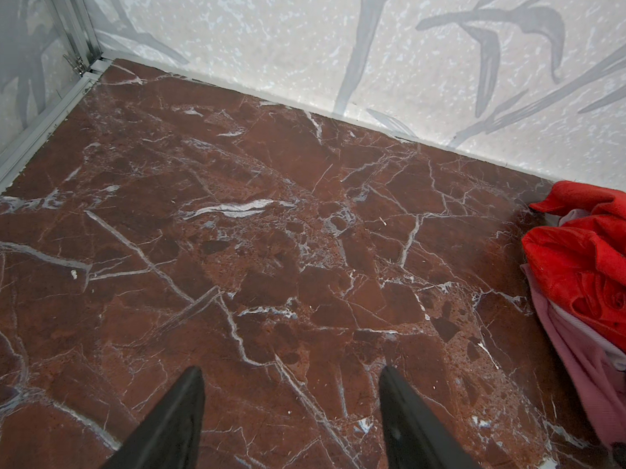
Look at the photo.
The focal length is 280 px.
remaining TCP advance to the lilac cloth at (600,382)? (in cm) Roughly is fine. Number only. 12
How far is the lilac cloth at (600,382) displaced sideways from the gripper fingers? (in cm) Roughly is fine. right by 32
